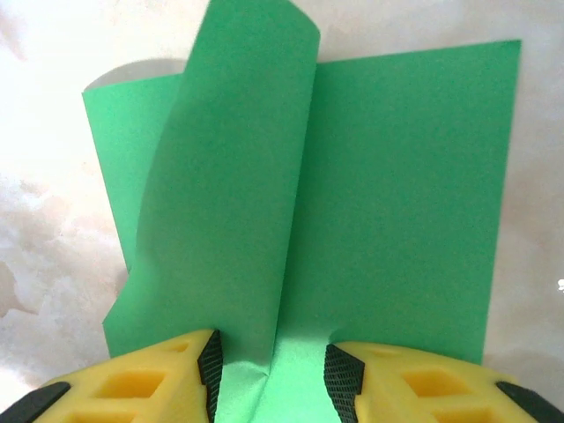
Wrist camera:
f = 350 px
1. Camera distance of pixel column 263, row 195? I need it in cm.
The depth is 7.4 centimetres.
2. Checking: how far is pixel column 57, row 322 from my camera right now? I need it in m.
It's about 0.125 metres away.
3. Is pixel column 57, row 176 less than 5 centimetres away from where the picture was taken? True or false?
False.
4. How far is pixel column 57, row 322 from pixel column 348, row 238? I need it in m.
My estimate is 0.115 metres.
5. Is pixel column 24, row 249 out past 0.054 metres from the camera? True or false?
True.
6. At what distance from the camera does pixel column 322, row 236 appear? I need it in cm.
7.3 centimetres or so.
